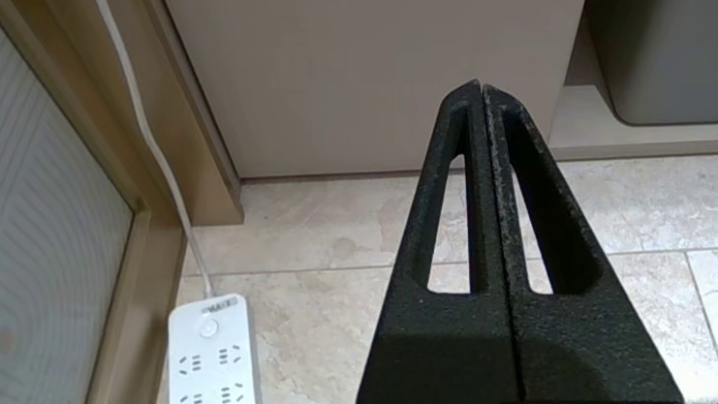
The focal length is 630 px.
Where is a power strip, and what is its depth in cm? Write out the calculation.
Pixel: (213, 363)
Edge pixels: (169, 379), (256, 374)
Apparent size = √((256 − 169)² + (379 − 374)²) = 87 px
Actual size ≈ 9.5 cm
Distance = focal length × actual size ÷ apparent size = 630 × 9.5 ÷ 87 = 68.8 cm
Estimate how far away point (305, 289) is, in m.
0.769
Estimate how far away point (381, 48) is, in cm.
65.5
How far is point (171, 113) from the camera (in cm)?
64.3
